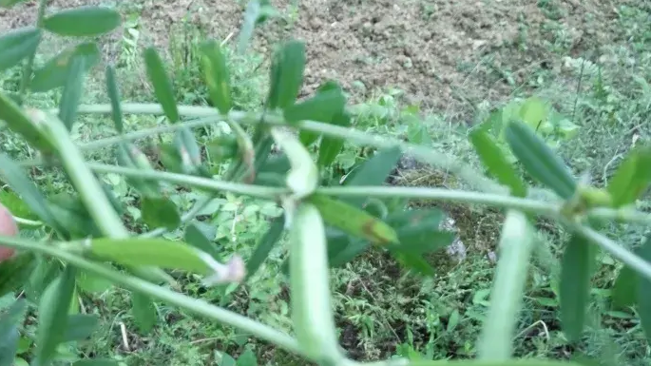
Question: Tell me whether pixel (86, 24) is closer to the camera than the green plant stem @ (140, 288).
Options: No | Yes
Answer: No

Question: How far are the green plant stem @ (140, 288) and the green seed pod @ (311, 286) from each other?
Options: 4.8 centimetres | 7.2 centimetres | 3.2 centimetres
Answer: 3.2 centimetres

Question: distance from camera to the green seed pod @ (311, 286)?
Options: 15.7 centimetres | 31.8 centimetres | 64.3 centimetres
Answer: 15.7 centimetres

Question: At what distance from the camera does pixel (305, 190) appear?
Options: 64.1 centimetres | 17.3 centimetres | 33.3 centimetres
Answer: 17.3 centimetres

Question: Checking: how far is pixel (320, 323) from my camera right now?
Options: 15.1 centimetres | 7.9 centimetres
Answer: 15.1 centimetres

